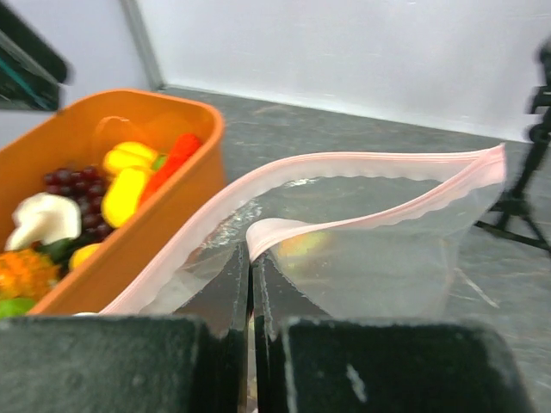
Input: how long the yellow pepper at (119, 206) in real life
Give it in centimetres. A rough figure will do.
Output: 8
